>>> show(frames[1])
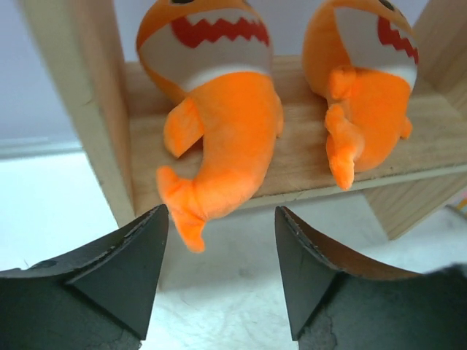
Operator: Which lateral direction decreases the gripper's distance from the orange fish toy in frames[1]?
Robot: right
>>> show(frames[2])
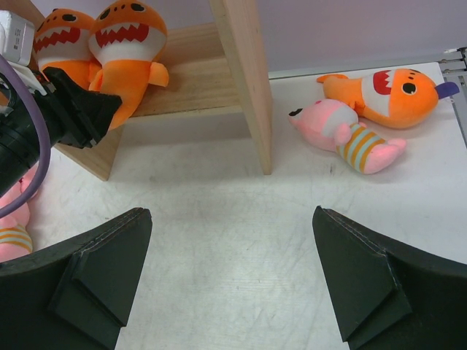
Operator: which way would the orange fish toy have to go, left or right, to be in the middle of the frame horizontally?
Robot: right
